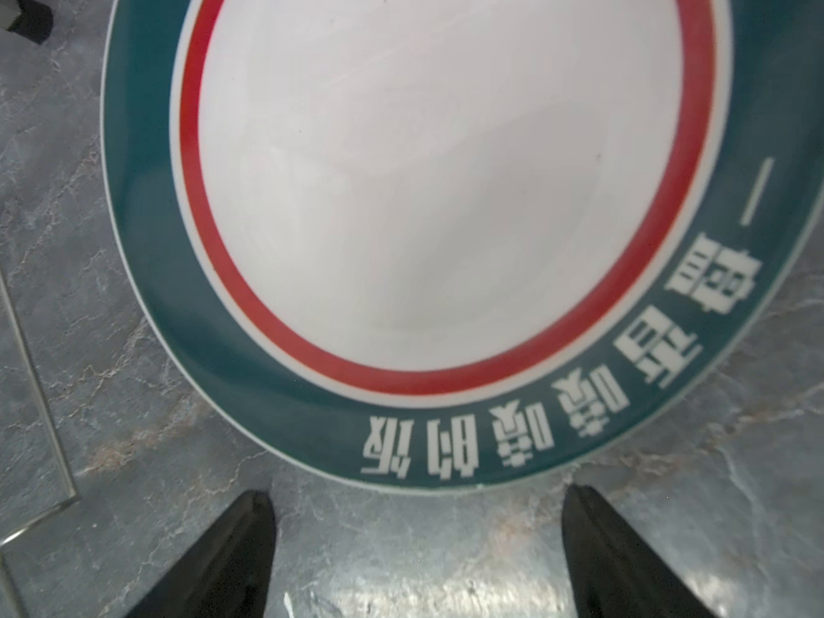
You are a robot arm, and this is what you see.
**Question:** Align with the teal-rimmed plate at (474,127): left or right?
**Answer:** Right

**Question:** If the hand keeps moving straight where it points, how far until the fingertips are level with the teal-rimmed plate at (474,127), in millimetres?
**Answer:** 60 millimeters

